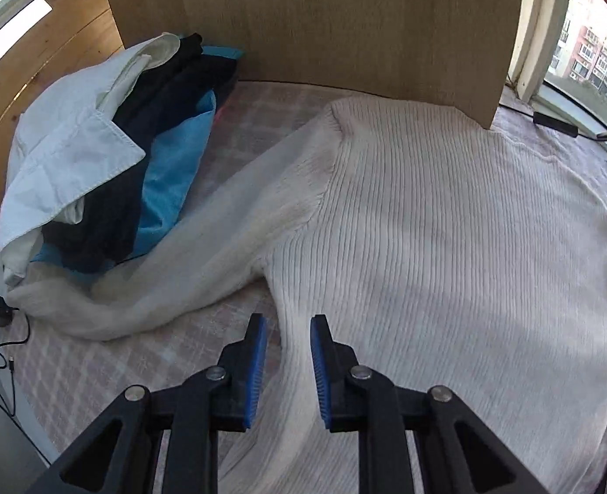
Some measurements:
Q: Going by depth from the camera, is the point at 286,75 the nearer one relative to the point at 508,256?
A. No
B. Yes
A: A. No
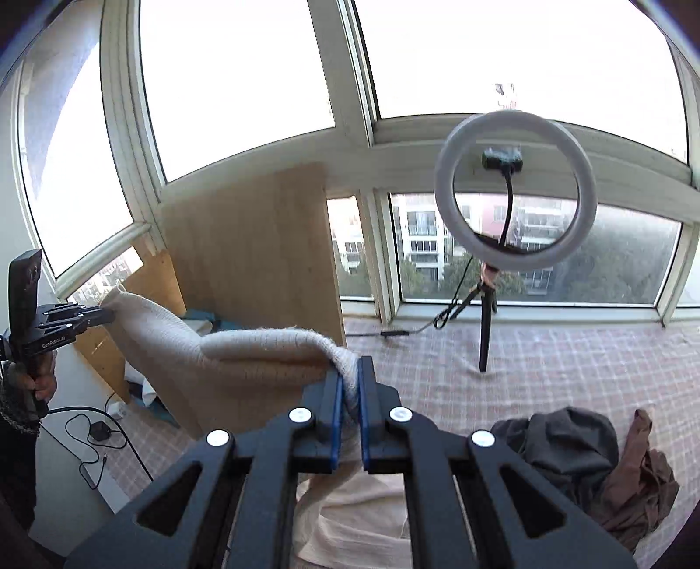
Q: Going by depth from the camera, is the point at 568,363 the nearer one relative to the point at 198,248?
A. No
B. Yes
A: B. Yes
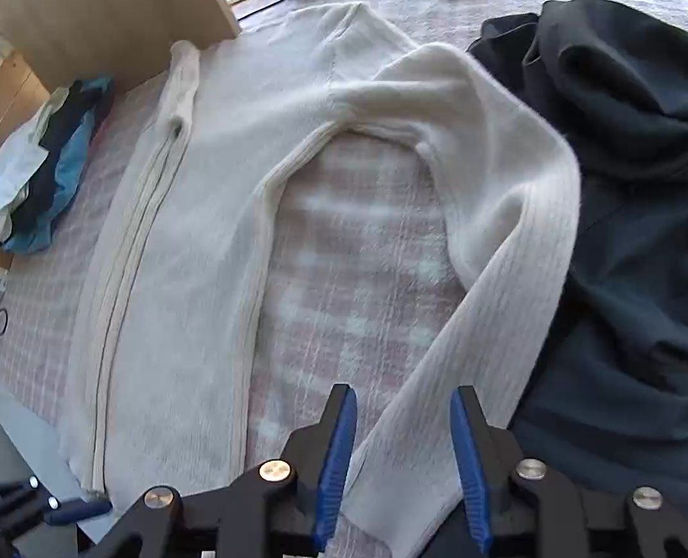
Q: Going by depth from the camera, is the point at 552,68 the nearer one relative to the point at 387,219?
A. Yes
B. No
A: A. Yes
